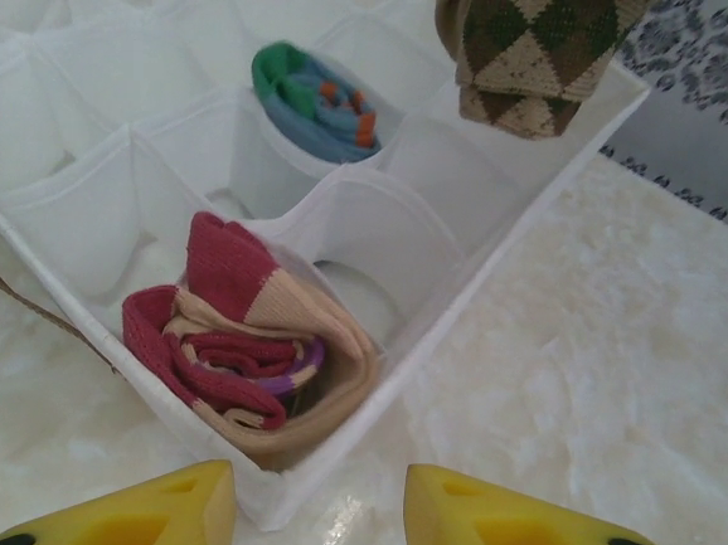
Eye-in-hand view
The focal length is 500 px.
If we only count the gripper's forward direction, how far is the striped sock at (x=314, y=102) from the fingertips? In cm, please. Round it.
19 cm.
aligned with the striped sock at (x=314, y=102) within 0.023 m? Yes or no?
No.
